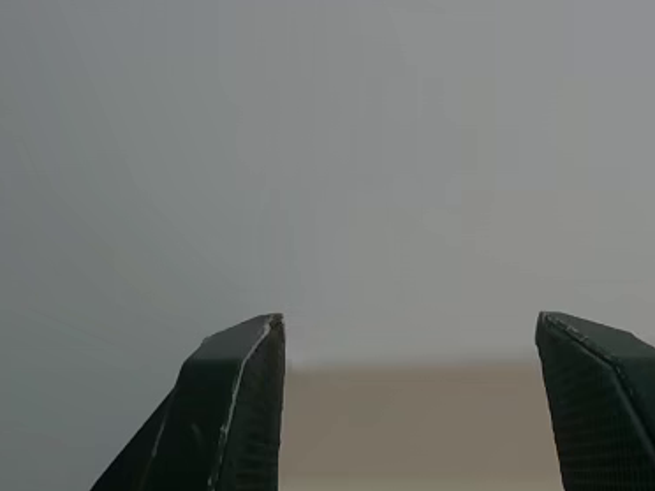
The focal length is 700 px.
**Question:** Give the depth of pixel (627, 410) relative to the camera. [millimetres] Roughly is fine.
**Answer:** 68 millimeters.

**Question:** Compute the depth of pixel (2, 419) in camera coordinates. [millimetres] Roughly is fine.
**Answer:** 784 millimeters.

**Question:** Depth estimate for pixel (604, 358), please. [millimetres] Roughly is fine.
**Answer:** 76 millimeters.

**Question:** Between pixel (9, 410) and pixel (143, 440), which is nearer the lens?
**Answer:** Pixel (143, 440).

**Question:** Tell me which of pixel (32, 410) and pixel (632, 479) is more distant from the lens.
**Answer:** Pixel (32, 410).

